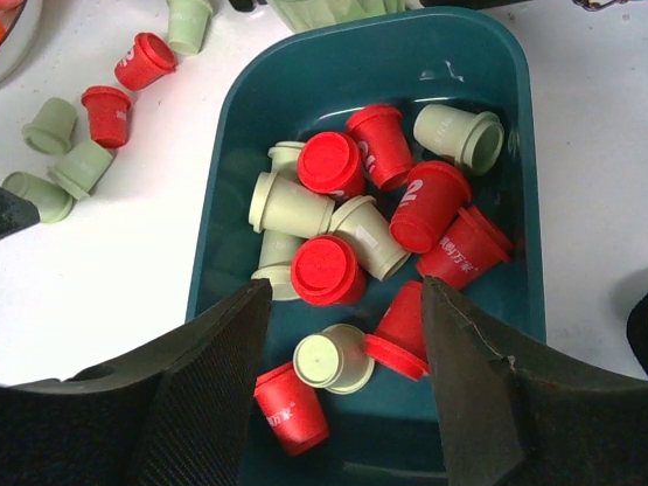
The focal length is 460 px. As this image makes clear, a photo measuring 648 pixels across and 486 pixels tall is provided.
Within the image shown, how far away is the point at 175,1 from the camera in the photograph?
0.365 m

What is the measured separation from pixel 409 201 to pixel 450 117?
5.6 centimetres

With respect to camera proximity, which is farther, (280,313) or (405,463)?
(280,313)

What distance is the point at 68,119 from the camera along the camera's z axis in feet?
1.315

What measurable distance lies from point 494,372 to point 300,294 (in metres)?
0.168

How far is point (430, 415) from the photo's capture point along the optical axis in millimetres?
234

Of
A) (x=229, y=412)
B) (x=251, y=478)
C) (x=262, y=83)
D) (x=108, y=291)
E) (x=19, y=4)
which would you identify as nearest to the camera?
(x=229, y=412)

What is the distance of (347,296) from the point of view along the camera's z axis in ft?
0.785

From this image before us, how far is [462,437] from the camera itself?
9.7 cm

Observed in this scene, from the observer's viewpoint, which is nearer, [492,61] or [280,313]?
[492,61]

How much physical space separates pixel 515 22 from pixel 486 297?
17.7 centimetres

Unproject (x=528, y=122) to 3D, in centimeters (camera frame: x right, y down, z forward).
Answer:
(8.9, -5.3, 19.4)

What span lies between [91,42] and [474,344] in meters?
0.482

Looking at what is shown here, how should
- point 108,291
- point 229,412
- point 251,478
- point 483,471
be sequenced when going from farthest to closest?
point 108,291
point 251,478
point 229,412
point 483,471

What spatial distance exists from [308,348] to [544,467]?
17.0 cm

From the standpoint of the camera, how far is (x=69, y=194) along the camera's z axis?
384 mm

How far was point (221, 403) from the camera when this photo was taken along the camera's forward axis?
10.2 centimetres

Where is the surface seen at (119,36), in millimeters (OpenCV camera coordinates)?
(-189, -191, 429)

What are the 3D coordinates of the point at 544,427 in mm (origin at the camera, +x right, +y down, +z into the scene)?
(27, 23, 55)

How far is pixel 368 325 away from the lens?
10.19 inches

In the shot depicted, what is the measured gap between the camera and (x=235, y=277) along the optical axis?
262 mm

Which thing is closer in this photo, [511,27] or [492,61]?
[492,61]
